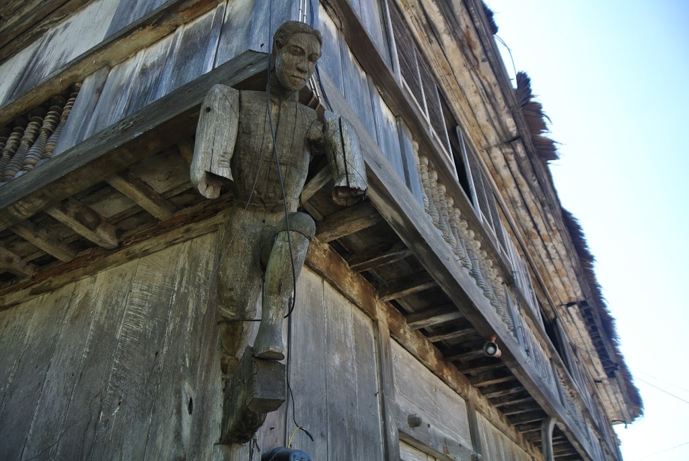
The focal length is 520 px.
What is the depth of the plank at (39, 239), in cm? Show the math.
Endpoints: (18, 224), (74, 258)
Physical size ≈ 35.2 cm
Size in pixels = √((74 - 18)² + (258 - 224)²) = 66 px
Depth = focal length × physical size / size in pixels = 520 × 35.2 / 66 = 277.3 cm
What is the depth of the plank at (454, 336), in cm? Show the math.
Endpoints: (428, 340), (475, 330)
Physical size ≈ 36.5 cm
Size in pixels = √((475 - 428)² + (340 - 330)²) = 48 px
Depth = focal length × physical size / size in pixels = 520 × 36.5 / 48 = 395.4 cm
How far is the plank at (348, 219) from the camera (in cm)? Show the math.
Endpoints: (315, 236), (378, 213)
Physical size ≈ 36.1 cm
Size in pixels = √((378 - 315)² + (236 - 213)²) = 67 px
Depth = focal length × physical size / size in pixels = 520 × 36.1 / 67 = 280.2 cm
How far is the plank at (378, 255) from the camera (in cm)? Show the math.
Endpoints: (348, 265), (407, 248)
Physical size ≈ 35.9 cm
Size in pixels = √((407 - 348)² + (265 - 248)²) = 61 px
Depth = focal length × physical size / size in pixels = 520 × 35.9 / 61 = 306.0 cm
